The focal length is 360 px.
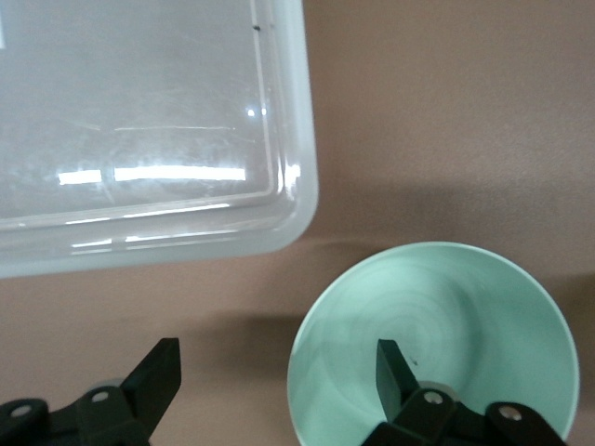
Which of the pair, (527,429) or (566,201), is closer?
(527,429)

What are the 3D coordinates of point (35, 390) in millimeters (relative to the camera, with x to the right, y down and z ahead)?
(-140, 87, 189)

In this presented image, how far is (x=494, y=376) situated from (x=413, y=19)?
18.3 centimetres

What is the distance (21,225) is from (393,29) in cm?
21.3

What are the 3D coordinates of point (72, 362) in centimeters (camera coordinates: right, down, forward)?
(-12.1, 7.2, 18.9)

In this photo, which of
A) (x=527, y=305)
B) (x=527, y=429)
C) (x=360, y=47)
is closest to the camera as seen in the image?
(x=527, y=429)

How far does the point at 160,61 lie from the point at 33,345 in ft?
0.53

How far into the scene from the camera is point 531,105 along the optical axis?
0.598ft

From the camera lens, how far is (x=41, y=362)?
18.8 centimetres

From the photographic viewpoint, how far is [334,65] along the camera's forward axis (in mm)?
180

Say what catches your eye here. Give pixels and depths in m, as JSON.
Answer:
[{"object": "bowl", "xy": [464, 316], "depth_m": 0.187}, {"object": "box", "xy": [295, 200], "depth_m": 0.089}]

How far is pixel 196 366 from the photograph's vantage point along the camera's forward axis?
190 millimetres

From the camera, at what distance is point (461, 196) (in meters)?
0.19

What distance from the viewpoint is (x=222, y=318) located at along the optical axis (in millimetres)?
188

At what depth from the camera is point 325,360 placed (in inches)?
7.35

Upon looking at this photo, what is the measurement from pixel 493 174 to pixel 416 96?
2.22 inches

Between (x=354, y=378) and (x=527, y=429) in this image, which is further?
(x=354, y=378)

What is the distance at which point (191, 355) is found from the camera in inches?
7.46
